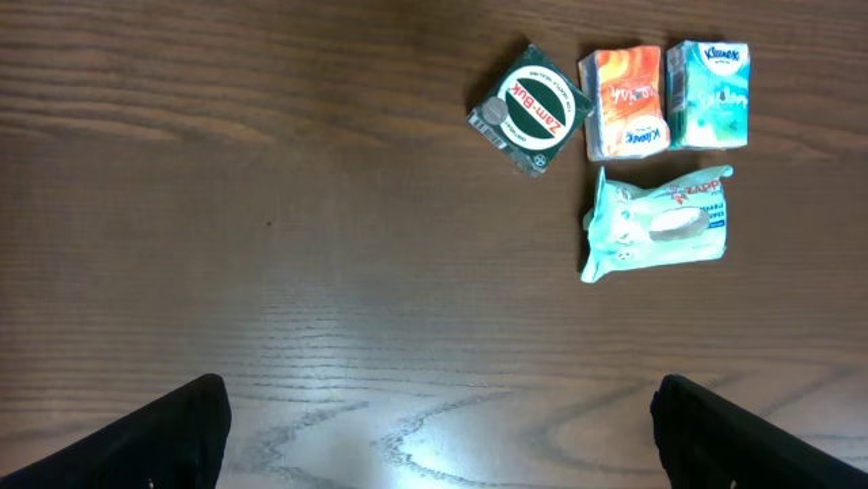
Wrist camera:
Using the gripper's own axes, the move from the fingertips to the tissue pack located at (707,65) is 7.5 inches to the right, 2.0 inches up and 10.3 inches forward.
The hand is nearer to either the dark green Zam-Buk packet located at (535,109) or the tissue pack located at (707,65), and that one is the dark green Zam-Buk packet.
